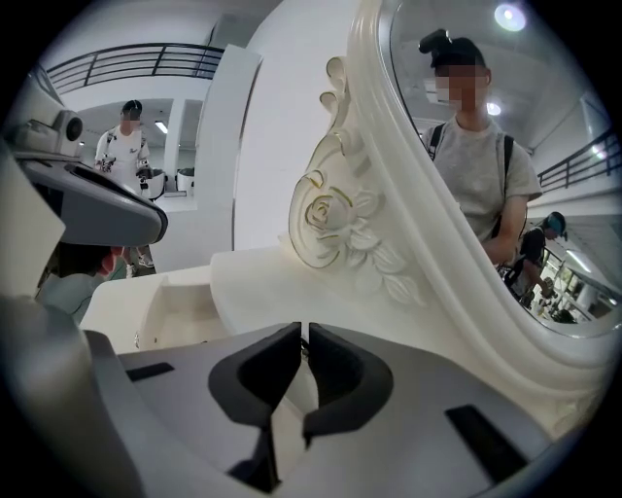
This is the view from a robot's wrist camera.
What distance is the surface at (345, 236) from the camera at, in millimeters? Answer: Somewhere near 163 mm.
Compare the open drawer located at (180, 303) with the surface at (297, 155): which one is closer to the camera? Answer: The open drawer located at (180, 303).
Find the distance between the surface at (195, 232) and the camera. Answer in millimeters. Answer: Approximately 845 mm.
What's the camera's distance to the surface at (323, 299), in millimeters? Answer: That's 178 mm.
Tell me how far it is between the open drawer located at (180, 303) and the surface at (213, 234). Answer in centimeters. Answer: Approximately 91.2 cm.
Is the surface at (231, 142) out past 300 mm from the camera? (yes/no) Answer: Yes.
